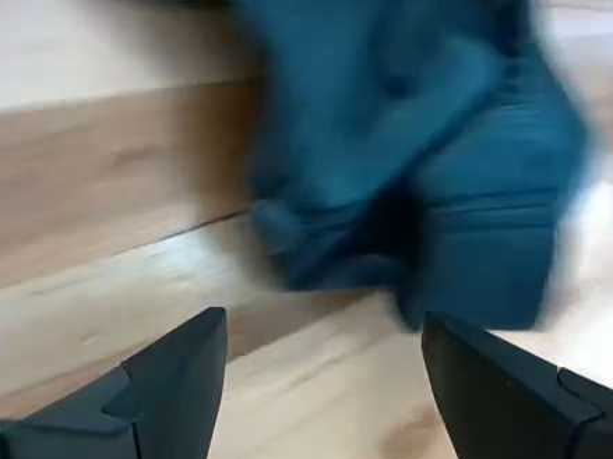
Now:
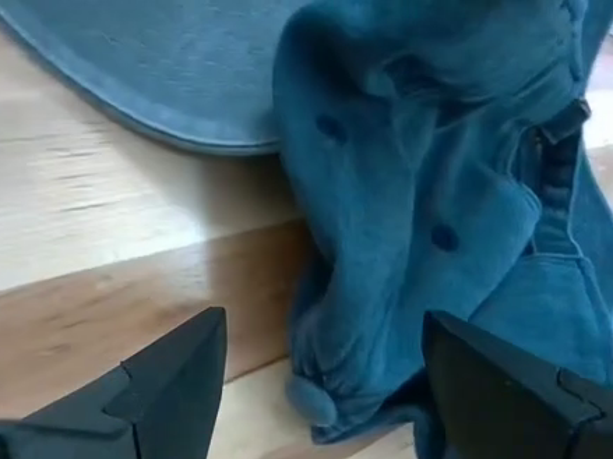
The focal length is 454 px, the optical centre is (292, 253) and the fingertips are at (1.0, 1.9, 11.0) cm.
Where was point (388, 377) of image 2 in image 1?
[348, 189]
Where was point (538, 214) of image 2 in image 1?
[494, 60]
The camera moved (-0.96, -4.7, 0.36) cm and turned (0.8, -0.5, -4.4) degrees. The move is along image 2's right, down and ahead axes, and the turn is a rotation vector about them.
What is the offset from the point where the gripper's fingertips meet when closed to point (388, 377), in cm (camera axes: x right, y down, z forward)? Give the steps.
Match in image 1: (348, 189)
Lens distortion: small
Corrected for the turn = (348, 189) rotated by (-0.8, 0.5, 4.4) degrees = (356, 200)
Parallax in y = 200 − 377 = -177 px
Pixels from centre = 200 − 253 = -53 px
Depth = (focal length × move down − pixels from centre × move ahead) / parallax = (454 × (-4.7) − (-53) × 0.36) / (-177) = (-2133.8 − (-19.08)) / (-177) = -2114.72 / (-177) = 11.9 cm
Right of the camera = (x − centre x) × depth / focal length = (388 − 292) × 11.9 / 454 = 2.5 cm
Down from the camera = (y − centre y) × depth / focal length = (377 − 253) × 11.9 / 454 = 3.3 cm
Offset = (right, down, depth) − fingertips = (2.5, 3.3, 11.9) − (1.0, 1.9, 11.0) = (1.5, 1.4, 0.9) cm
Would closing now pinch that exact spot? maybe
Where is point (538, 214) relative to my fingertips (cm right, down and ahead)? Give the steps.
Match in image 1: (494, 60)
Lens distortion: small
Corrected for the turn = (494, 60) rotated by (-0.8, 0.5, 4.4) degrees = (512, 83)
Parallax in y = 83 − 214 = -131 px
Pixels from centre = 83 − 253 = -170 px
Depth = (focal length × move down − pixels from centre × move ahead) / parallax = (454 × (-4.7) − (-170) × 0.36) / (-131) = (-2133.8 − (-61.2)) / (-131) = -2072.6 / (-131) = 15.8 cm
Right of the camera = (x − centre x) × depth / focal length = (538 − 292) × 15.8 / 454 = 8.6 cm
Down from the camera = (y − centre y) × depth / focal length = (214 − 253) × 15.8 / 454 = -1.4 cm
Offset = (right, down, depth) − fingertips = (8.6, -1.4, 15.8) − (1.0, 1.9, 11.0) = (7.6, -3.3, 4.8) cm
Would closing now pinch that exact spot? no
